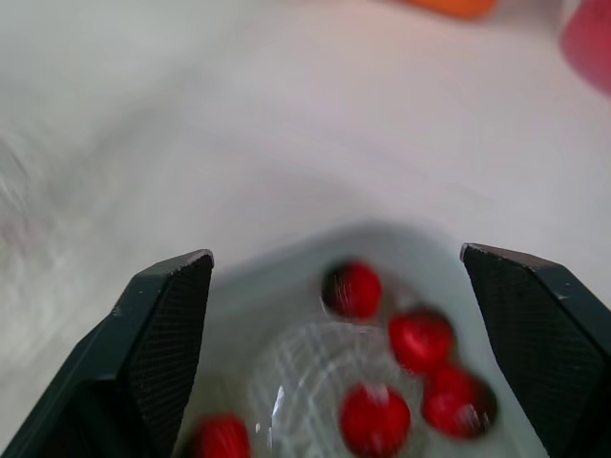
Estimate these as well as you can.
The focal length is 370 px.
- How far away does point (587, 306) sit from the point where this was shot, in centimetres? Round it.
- About 6 centimetres.
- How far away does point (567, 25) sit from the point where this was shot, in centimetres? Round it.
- About 37 centimetres.
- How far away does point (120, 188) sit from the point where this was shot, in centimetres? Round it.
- About 26 centimetres.
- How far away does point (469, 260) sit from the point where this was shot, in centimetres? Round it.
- About 10 centimetres.
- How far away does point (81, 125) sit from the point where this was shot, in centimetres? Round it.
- About 29 centimetres.
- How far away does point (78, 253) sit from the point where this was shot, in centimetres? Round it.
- About 24 centimetres.
